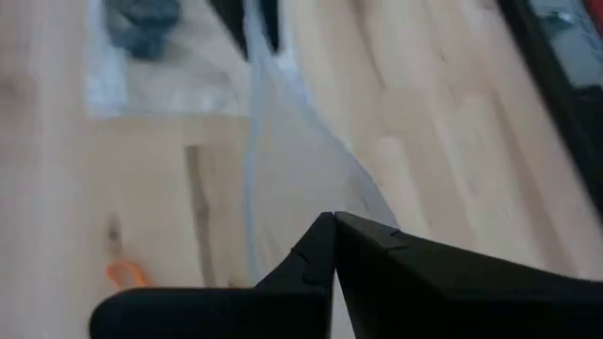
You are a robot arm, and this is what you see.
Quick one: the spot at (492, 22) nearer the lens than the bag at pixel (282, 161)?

no

